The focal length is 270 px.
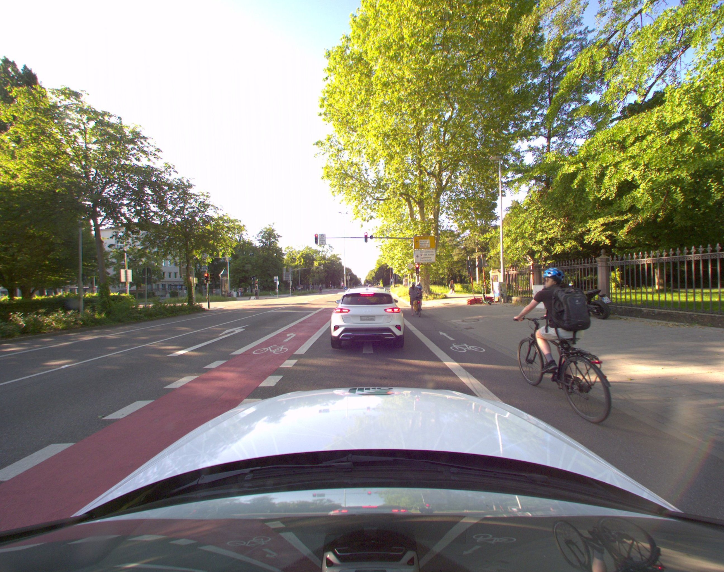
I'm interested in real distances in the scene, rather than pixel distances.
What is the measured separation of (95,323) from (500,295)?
21.2m

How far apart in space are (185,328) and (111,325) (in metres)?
6.07

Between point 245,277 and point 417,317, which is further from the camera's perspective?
point 245,277

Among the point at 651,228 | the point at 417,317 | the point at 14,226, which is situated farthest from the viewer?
the point at 651,228

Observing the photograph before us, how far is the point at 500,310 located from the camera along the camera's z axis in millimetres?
12645

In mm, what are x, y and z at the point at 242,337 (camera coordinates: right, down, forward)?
(-3851, 1630, 8388)

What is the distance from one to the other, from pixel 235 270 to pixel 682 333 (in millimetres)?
64174

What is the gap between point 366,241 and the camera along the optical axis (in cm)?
2246

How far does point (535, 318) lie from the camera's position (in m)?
3.96

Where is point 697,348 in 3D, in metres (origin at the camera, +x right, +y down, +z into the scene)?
(6.29, 1.19, 5.15)

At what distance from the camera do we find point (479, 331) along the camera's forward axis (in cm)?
860

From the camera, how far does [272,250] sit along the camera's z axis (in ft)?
208

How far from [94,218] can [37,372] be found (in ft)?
41.4

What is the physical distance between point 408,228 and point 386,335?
18168 millimetres

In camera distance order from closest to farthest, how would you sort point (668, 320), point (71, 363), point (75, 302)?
point (71, 363) → point (668, 320) → point (75, 302)

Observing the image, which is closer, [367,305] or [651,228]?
[367,305]

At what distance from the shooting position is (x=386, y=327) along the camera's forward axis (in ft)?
20.7

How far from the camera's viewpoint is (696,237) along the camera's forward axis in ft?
62.8

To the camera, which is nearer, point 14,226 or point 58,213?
point 58,213

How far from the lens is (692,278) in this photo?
701 centimetres

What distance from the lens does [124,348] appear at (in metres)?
7.18

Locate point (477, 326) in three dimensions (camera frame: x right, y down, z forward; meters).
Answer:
(3.89, 1.46, 9.55)

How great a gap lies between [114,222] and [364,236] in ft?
50.2
